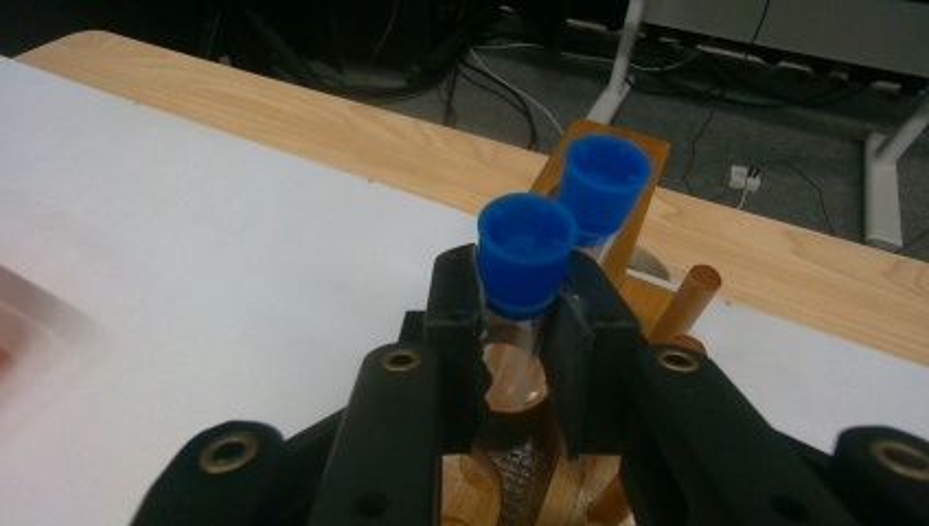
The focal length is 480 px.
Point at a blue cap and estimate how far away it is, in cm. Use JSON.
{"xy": [526, 229], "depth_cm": 7.8}
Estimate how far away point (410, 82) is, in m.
1.539
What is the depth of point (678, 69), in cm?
167.5
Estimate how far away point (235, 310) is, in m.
0.219
